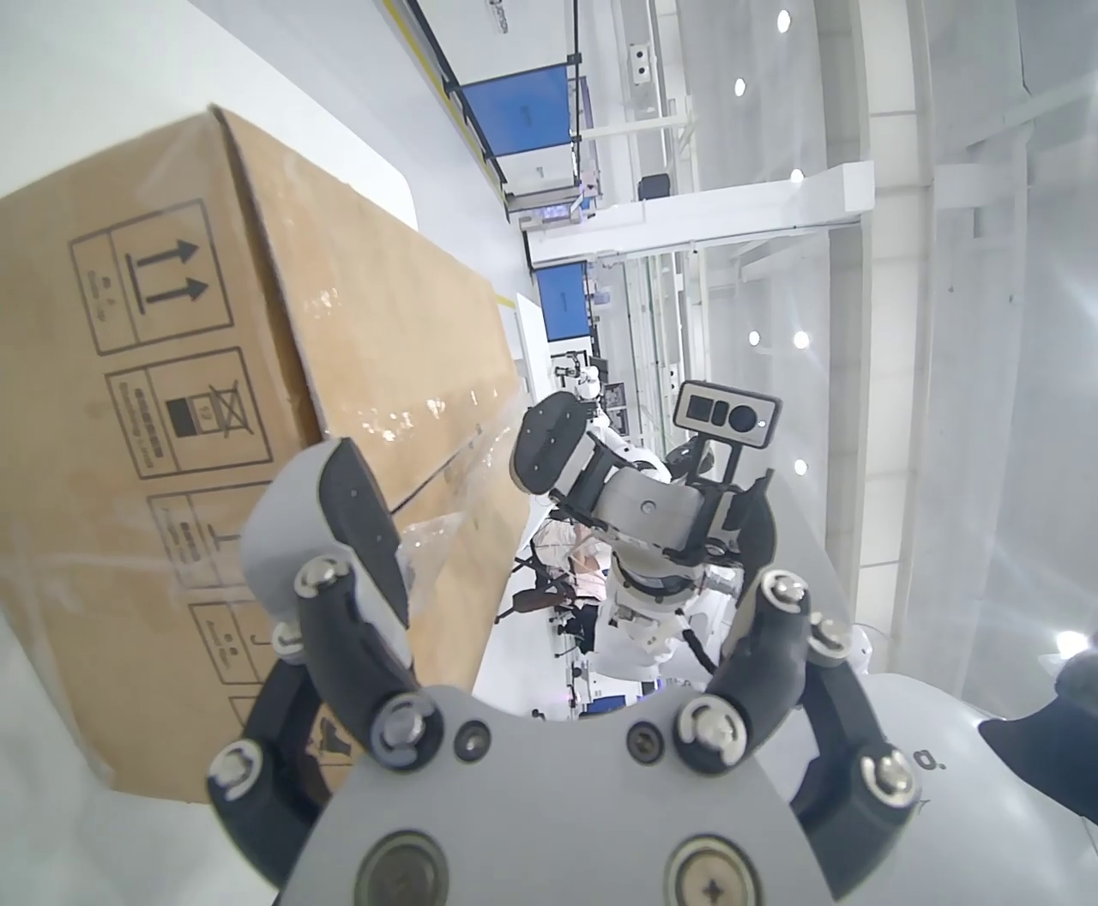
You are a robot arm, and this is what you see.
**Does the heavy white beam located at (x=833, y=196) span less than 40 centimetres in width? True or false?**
False

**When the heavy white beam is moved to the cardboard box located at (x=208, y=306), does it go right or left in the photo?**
left

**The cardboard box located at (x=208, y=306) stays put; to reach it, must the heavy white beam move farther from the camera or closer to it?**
closer

